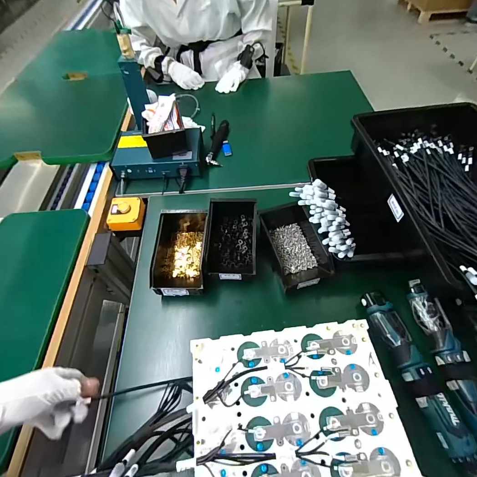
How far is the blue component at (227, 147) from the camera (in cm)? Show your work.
Edges: (224, 140), (228, 156)
Physical size ~ 4.8 cm
Size in pixels = sqrt((228 - 224)**2 + (156 - 140)**2) = 16 px
Focal length ~ 270 px
Depth = focal length * physical size / size in pixels = 270 * 4.8 / 16 = 81.0 cm
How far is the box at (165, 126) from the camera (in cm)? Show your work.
Edges: (160, 95), (177, 154)
Physical size ~ 16.4 cm
Size in pixels = sqrt((177 - 160)**2 + (154 - 95)**2) = 61 px
Depth = focal length * physical size / size in pixels = 270 * 16.4 / 61 = 72.6 cm
